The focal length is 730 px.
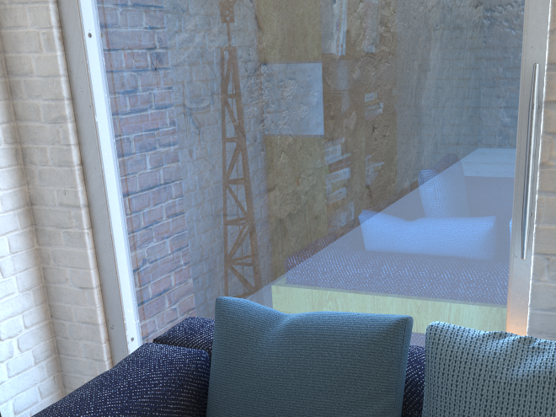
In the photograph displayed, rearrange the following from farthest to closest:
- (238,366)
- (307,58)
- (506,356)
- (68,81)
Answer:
(68,81) → (307,58) → (238,366) → (506,356)

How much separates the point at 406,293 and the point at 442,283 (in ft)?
0.41

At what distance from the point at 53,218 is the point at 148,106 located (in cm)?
56

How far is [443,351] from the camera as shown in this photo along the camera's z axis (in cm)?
161

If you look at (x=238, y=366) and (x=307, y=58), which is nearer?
(x=238, y=366)

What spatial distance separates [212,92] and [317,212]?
1.67ft

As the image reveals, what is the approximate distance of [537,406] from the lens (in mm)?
1489

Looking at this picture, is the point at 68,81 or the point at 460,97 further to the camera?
the point at 68,81

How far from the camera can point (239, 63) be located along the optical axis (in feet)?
7.86

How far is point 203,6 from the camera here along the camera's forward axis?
2.41 metres

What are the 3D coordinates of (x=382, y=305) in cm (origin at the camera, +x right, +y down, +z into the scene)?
(34, 31, 234)

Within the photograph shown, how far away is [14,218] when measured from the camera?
2.71 metres

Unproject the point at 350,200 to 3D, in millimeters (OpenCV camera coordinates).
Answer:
(228, -22, 2317)

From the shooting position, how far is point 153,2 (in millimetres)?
2485

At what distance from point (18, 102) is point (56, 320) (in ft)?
2.64

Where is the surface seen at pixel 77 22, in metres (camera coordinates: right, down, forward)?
(-0.64, -0.59, 2.55)

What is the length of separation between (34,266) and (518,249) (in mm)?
1755

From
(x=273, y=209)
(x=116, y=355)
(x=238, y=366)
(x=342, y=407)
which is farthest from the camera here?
(x=116, y=355)

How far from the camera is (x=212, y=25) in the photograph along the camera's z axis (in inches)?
94.8

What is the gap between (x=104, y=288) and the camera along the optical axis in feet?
9.06

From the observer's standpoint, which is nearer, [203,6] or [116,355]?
[203,6]

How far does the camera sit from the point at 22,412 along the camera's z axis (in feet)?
8.98

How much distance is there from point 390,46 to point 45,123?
4.04ft
